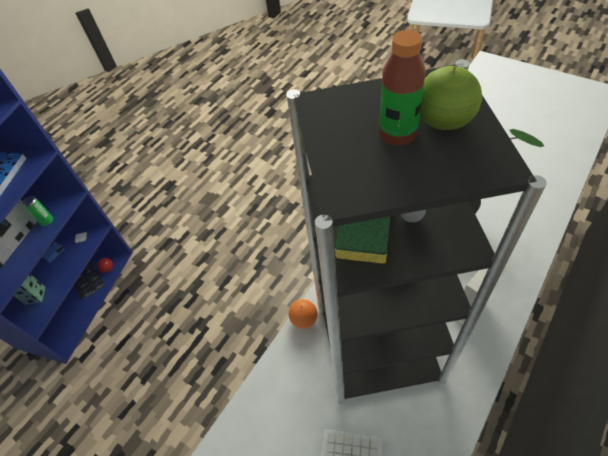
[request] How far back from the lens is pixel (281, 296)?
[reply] approximately 211.5cm
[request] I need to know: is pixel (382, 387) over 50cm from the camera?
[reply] yes
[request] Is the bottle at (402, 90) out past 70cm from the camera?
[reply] no
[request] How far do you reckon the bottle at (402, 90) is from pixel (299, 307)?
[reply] approximately 74.7cm
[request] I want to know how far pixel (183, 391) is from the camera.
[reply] approximately 189.8cm
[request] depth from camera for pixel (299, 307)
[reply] approximately 115.1cm
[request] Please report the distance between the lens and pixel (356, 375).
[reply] approximately 109.3cm
